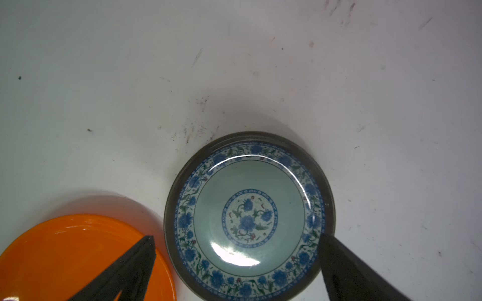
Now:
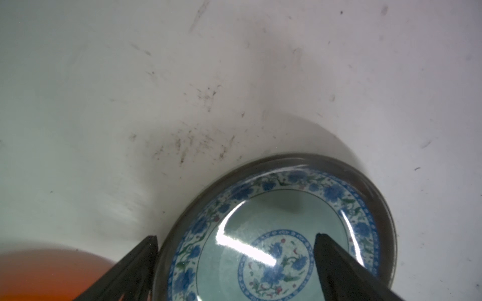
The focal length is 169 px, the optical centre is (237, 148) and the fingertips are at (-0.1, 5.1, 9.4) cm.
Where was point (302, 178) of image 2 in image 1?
[260, 151]
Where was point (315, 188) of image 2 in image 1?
[271, 159]
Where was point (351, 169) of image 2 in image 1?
[293, 144]
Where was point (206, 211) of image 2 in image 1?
[198, 171]
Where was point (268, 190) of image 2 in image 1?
[239, 160]
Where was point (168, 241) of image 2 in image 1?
[174, 189]
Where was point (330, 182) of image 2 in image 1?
[280, 153]
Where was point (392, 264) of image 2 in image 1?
[336, 216]
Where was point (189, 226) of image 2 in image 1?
[187, 180]
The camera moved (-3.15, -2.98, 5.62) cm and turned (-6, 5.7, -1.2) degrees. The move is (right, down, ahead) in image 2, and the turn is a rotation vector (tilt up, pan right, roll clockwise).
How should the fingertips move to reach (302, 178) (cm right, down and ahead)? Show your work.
In image 1: (260, 151)
Lens distortion: small
With the camera's turn undone = (260, 151) rotated by (6, -5.7, 1.2) degrees = (243, 134)
Disparity in x = 243 - 302 = -59 px
Pixels from centre = 243 - 237 = 6 px
Depth = (focal length · move right - pixels from centre · move ahead) / disparity = (169 · (-3.15) - 6 · 5.62) / (-59) = (-532.35 - 33.72) / (-59) = -566.07 / (-59) = 9.6 cm
Right of the camera = (x - centre x) · depth / focal length = (302 - 237) · 9.6 / 169 = 3.7 cm
Down from the camera = (y - centre y) · depth / focal length = (178 - 148) · 9.6 / 169 = 1.7 cm
Offset = (right, down, depth) - fingertips = (3.7, 1.7, 9.6) - (-0.1, 5.1, 9.4) = (3.8, -3.4, 0.2) cm
Between the fingers? no
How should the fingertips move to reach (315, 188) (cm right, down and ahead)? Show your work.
In image 1: (271, 159)
Lens distortion: small
With the camera's turn undone = (271, 159) rotated by (6, -5.7, 1.2) degrees = (254, 142)
Disparity in x = 254 - 315 = -61 px
Pixels from centre = 254 - 237 = 17 px
Depth = (focal length · move right - pixels from centre · move ahead) / disparity = (169 · (-3.15) - 17 · 5.62) / (-61) = (-532.35 - 95.54) / (-61) = -627.89 / (-61) = 10.3 cm
Right of the camera = (x - centre x) · depth / focal length = (315 - 237) · 10.3 / 169 = 4.8 cm
Down from the camera = (y - centre y) · depth / focal length = (188 - 148) · 10.3 / 169 = 2.4 cm
Offset = (right, down, depth) - fingertips = (4.8, 2.4, 10.3) - (-0.1, 5.1, 9.4) = (4.9, -2.7, 0.9) cm
Between the fingers? no
